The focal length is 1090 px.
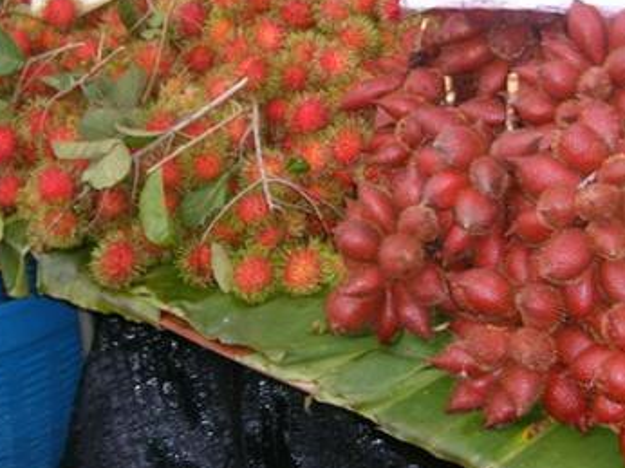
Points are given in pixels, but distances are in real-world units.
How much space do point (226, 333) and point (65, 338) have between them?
2.52ft

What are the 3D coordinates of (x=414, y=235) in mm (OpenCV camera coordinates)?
(118, 2, 1248)

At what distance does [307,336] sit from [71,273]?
44cm

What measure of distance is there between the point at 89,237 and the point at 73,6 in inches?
18.3

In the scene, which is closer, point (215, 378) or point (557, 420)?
point (557, 420)

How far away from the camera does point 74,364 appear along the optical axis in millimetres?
2210

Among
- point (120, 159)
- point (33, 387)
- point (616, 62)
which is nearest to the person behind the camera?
point (616, 62)

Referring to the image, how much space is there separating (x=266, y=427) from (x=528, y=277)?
695mm

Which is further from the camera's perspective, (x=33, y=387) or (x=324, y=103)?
(x=33, y=387)

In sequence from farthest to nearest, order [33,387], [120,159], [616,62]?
[33,387] > [120,159] > [616,62]

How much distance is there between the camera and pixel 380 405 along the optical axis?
51.9 inches

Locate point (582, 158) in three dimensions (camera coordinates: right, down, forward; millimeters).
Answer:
(284, -80, 1133)

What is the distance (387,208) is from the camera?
4.26 ft

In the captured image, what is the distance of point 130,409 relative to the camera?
1918mm

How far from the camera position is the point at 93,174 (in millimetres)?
1530

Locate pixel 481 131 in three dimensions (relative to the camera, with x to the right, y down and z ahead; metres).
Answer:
(0.20, -0.12, 1.29)

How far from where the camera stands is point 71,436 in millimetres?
2040

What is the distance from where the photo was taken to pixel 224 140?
1587 mm

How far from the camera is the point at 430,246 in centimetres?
130

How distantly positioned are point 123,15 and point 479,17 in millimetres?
738

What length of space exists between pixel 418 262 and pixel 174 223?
452 millimetres

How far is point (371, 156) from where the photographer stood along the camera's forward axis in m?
1.41

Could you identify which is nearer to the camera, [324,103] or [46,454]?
[324,103]
